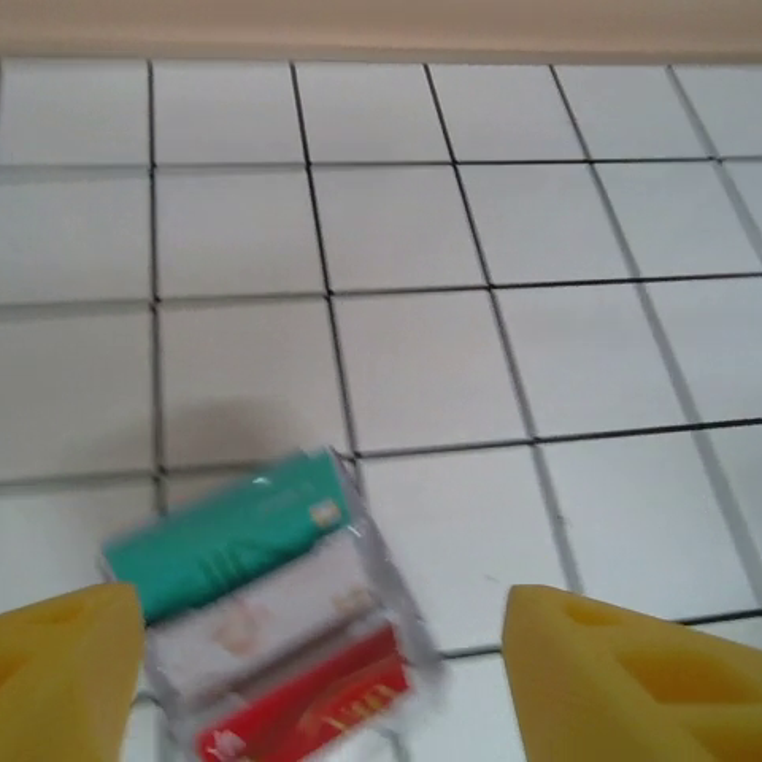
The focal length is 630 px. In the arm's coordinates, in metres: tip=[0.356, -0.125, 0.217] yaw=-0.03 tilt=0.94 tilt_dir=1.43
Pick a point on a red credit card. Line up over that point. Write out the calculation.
Red credit card: pixel (296, 718)
Going straight down, the gripper lands at: (259, 667)
Error right in the picture ≈ 0.015 m
Error up in the picture ≈ -0.018 m
Picture right, in the arm's axes = (cos(yaw), sin(yaw)) = (cos(-0.03), sin(-0.03)) = (1.000, -0.030)
Picture up, in the arm's axes = (-sin(yaw), cos(yaw)) = (0.030, 1.000)
Move = error right × picture right + error up × picture up = 0.015 × (1.000, -0.030) + (-0.018) × (0.030, 1.000) = (0.014, -0.018) m
Target = tip + move = (0.356, -0.125) + (0.014, -0.018) = (0.370, -0.143) m
Length of the move = √(0.014² + (-0.018)²) = 0.023 m
Lined up before moving (within 0.02 m)? 0.023 ≥ 0.02, so no
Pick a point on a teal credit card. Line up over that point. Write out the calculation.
Teal credit card: pixel (250, 527)
Going straight down, the gripper lands at: (259, 667)
Error right in the picture ≈ -0.006 m
Error up in the picture ≈ 0.050 m
Picture right, in the arm's axes = (cos(yaw), sin(yaw)) = (cos(-0.03), sin(-0.03)) = (1.000, -0.030)
Picture up, in the arm's axes = (-sin(yaw), cos(yaw)) = (0.030, 1.000)
Move = error right × picture right + error up × picture up = -0.006 × (1.000, -0.030) + 0.050 × (0.030, 1.000) = (-0.005, 0.050) m
Target = tip + move = (0.356, -0.125) + (-0.005, 0.050) = (0.351, -0.075) m
Length of the move = √((-0.005)² + 0.050²) = 0.050 m
Lined up before moving (within 0.02 m)? 0.050 ≥ 0.02, so no
